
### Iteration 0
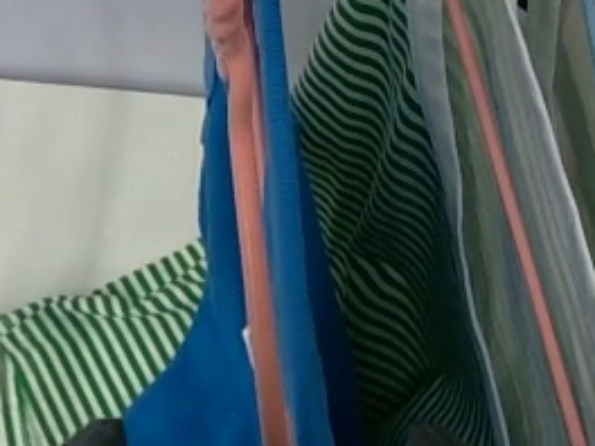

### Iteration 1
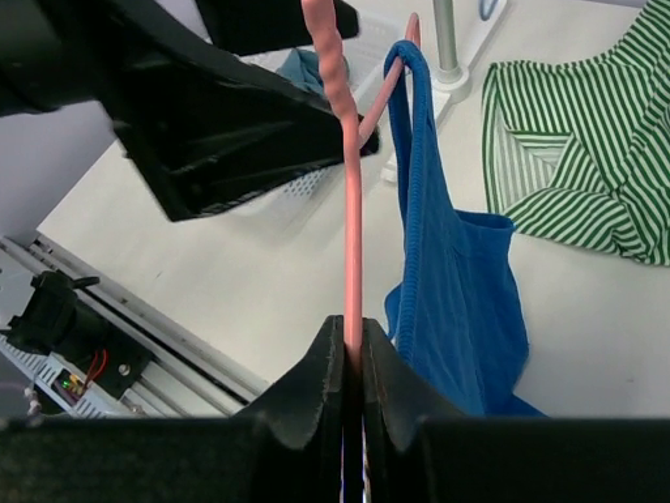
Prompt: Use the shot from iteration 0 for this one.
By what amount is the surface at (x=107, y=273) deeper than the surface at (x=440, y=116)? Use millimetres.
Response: about 271 mm

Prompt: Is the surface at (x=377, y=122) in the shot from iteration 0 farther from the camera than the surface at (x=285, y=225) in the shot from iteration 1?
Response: no

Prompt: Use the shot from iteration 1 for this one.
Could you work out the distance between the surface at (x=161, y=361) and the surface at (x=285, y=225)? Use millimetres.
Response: about 236 mm

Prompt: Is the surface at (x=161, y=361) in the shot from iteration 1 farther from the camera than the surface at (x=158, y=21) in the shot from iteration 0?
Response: yes

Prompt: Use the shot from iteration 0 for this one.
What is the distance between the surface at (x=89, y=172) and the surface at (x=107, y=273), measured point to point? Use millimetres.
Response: about 76 mm

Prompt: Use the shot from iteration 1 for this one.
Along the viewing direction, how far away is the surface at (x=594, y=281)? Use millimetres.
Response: about 536 mm

